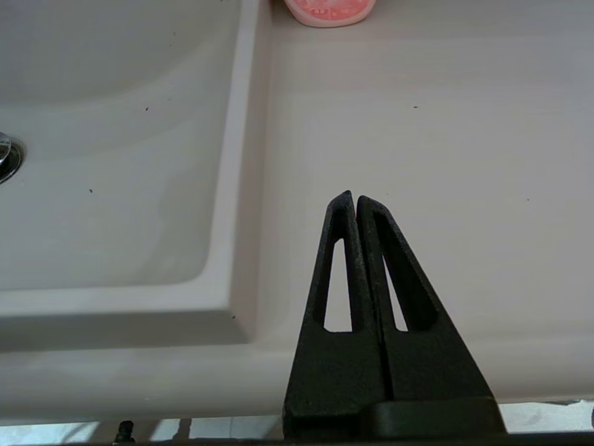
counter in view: True
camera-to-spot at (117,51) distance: 41cm
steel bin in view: False
